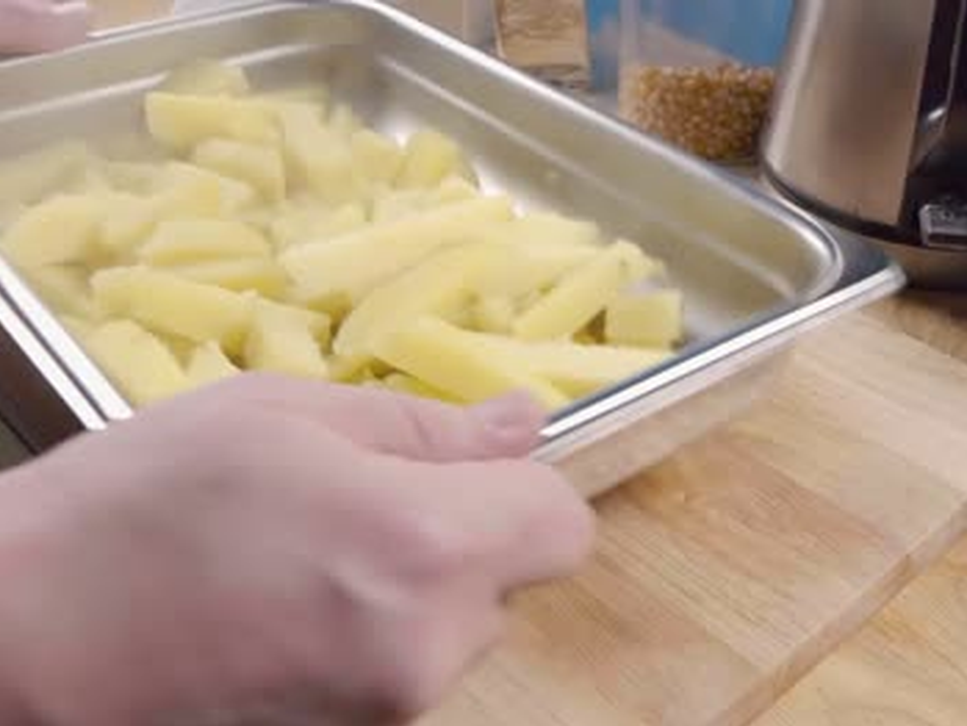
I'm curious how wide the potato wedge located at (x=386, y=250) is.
1.5 centimetres
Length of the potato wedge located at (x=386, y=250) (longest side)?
6.5 centimetres
